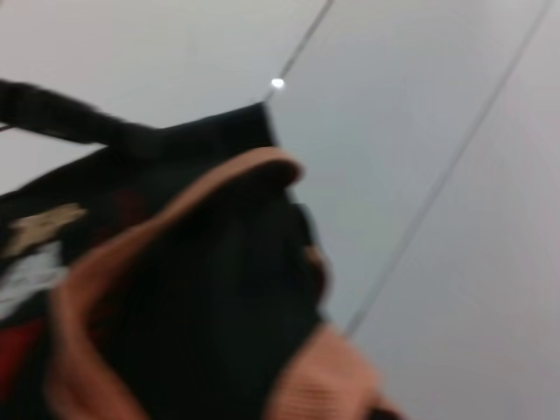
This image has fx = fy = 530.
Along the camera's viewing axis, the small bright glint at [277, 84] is 0.92m out.
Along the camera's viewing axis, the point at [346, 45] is 0.88m out.
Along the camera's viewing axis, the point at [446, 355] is 0.56m out.
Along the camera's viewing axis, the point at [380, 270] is 0.65m out.
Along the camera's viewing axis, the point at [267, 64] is 0.90m out.
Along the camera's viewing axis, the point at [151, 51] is 0.79m out.
